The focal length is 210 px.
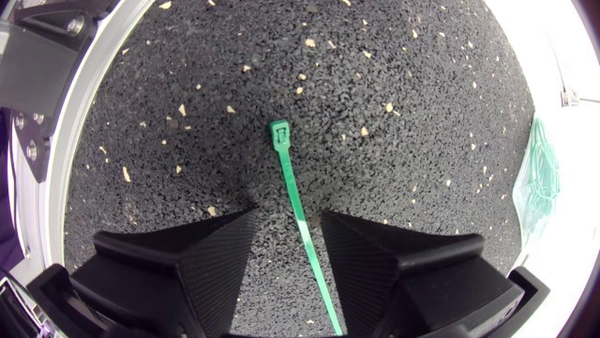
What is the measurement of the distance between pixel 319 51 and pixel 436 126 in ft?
0.29

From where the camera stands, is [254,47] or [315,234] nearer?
[254,47]

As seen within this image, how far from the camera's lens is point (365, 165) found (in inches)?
4.55

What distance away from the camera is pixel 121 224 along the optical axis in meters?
0.11

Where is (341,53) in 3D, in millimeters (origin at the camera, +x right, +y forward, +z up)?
(27, 104, 57)

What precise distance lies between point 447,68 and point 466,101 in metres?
0.03

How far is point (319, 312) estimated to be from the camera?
133 millimetres

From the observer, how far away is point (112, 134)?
0.10 meters

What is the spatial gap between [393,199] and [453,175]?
58 millimetres

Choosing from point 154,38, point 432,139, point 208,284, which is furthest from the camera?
point 432,139

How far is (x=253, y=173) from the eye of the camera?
110mm

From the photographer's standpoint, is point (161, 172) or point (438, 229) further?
point (438, 229)

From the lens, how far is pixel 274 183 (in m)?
0.11

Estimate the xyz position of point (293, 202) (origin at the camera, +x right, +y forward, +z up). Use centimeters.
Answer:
(0.1, 11.4, -2.4)

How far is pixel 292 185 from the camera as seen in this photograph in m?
0.11

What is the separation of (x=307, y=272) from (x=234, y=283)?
49mm

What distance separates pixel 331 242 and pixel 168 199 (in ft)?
0.32

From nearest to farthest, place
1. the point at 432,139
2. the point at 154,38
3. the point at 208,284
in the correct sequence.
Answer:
the point at 208,284, the point at 154,38, the point at 432,139

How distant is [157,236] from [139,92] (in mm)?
83

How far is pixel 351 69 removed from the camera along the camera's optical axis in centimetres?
10.6

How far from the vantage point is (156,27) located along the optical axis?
8.9cm

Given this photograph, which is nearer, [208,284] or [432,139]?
[208,284]

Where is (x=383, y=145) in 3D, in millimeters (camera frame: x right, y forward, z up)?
(53, 115, 8)
